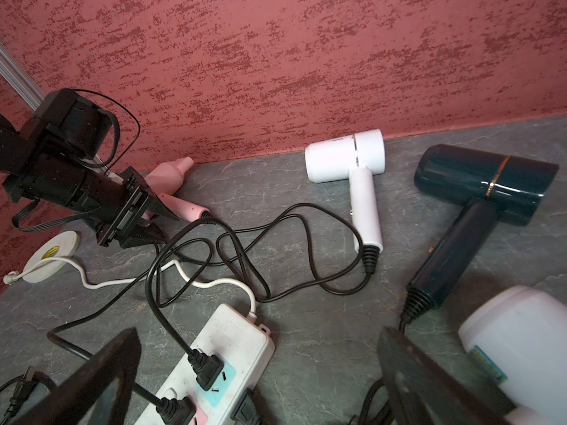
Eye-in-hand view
To line up with the dark blow dryer at (482,180), the gripper must shift right.
Between the pink blow dryer at (176,200) and the power strip at (235,342), my fingertips are closest to the power strip.
With the gripper as reference, the white blow dryer at (346,158) sits to the right.
The gripper's remaining advance to be level with the dark blow dryer at (482,180) is 19.4 centimetres.
